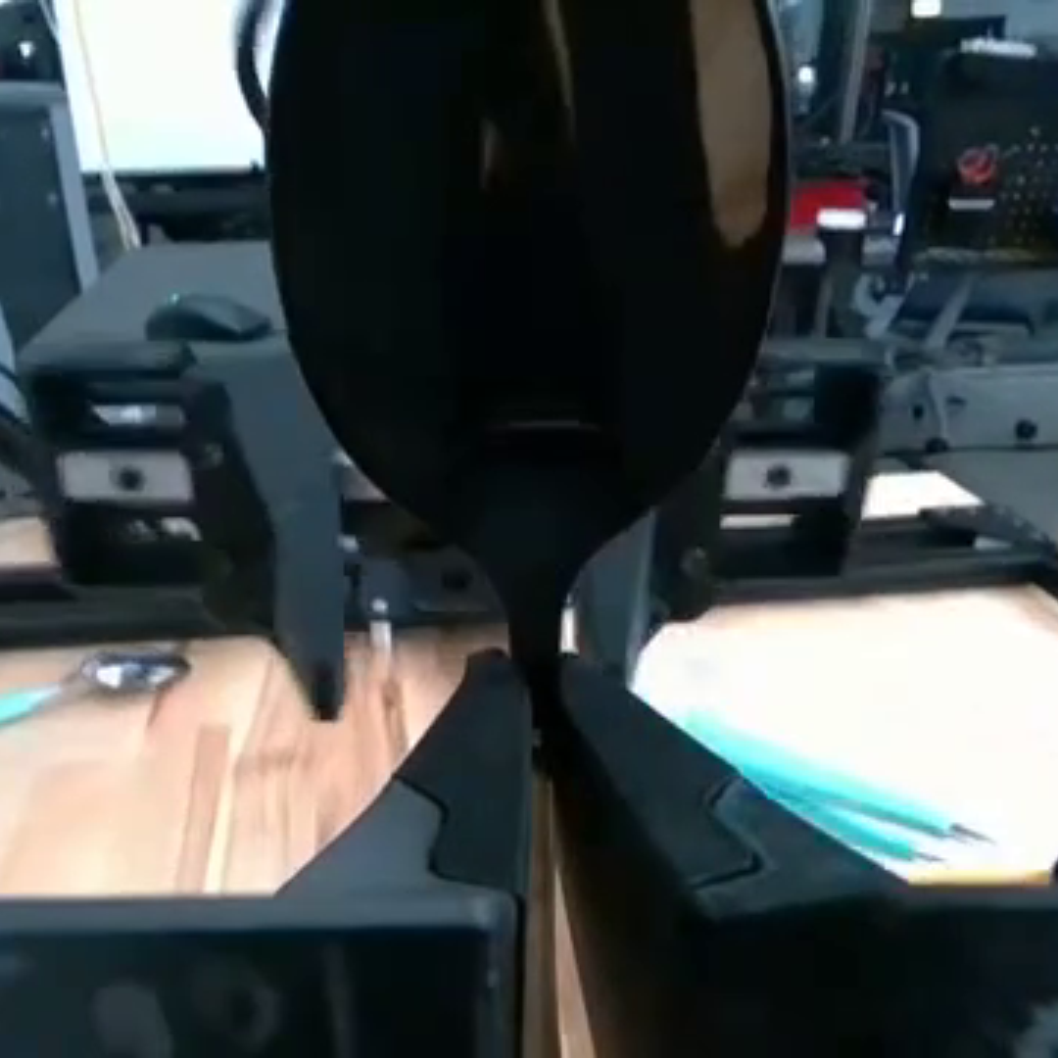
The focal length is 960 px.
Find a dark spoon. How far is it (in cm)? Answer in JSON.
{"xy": [527, 248], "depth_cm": 8.9}
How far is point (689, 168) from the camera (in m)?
0.085
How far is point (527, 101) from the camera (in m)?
0.083
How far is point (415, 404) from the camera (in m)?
0.096
